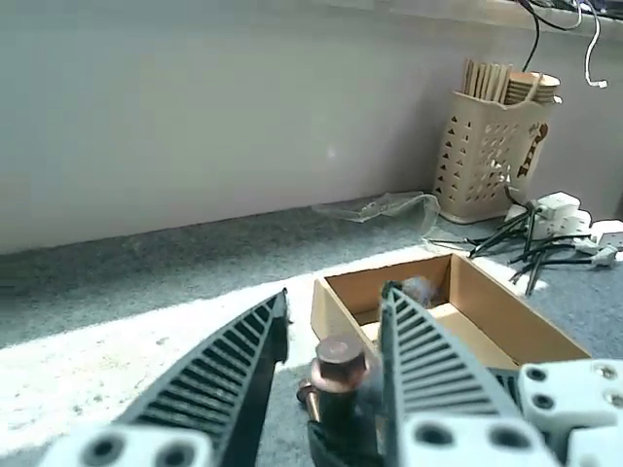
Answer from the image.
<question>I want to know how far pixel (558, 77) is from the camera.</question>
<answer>71.8 centimeters</answer>
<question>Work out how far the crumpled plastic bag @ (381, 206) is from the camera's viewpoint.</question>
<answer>59.6 centimeters</answer>
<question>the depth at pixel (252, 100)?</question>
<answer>48.5 centimeters</answer>
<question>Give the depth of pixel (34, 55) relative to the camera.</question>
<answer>36.7 centimeters</answer>
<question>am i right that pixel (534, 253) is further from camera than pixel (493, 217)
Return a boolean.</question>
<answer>False</answer>
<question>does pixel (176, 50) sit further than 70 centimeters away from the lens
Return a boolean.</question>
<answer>False</answer>
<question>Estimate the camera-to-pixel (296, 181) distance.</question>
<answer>56.4 centimeters</answer>
